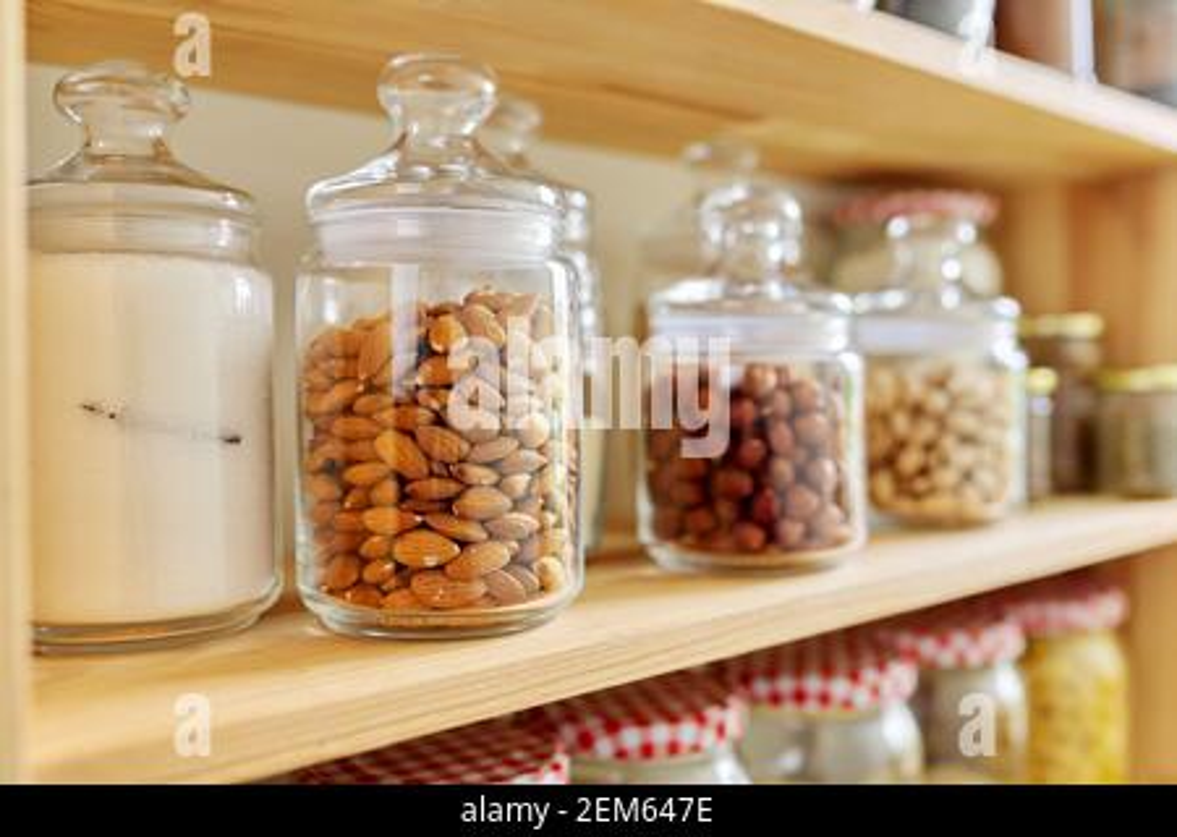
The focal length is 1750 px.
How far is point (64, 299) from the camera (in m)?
0.58
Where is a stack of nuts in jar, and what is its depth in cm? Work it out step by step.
Location: (440, 459)
Edge pixels: (435, 621), (438, 304)
Span in the image = √((438 - 435)² + (621 - 304)²) = 317 px
Actual span ≈ 11.1 cm
Distance = focal length × actual span / span in the image = 1750 × 11.1 / 317 = 61.3 cm
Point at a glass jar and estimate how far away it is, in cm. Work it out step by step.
Location: (145, 383)
Edge pixels: (129, 64), (160, 639)
Span in the image = √((160 - 129)² + (639 - 64)²) = 576 px
Actual span ≈ 19.7 cm
Distance = focal length × actual span / span in the image = 1750 × 19.7 / 576 = 59.9 cm
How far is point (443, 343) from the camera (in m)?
0.61
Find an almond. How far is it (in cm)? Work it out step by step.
Location: (445, 589)
Edge pixels: (409, 584), (482, 595)
Span in the image = √((482 - 409)² + (595 - 584)²) = 74 px
Actual span ≈ 2.6 cm
Distance = focal length × actual span / span in the image = 1750 × 2.6 / 74 = 61.5 cm
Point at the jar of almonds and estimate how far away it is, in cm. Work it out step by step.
Location: (435, 380)
Edge pixels: (435, 56), (440, 631)
Span in the image = √((440 - 435)² + (631 - 56)²) = 575 px
Actual span ≈ 20.5 cm
Distance = focal length × actual span / span in the image = 1750 × 20.5 / 575 = 62.4 cm
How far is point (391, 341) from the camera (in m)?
0.62
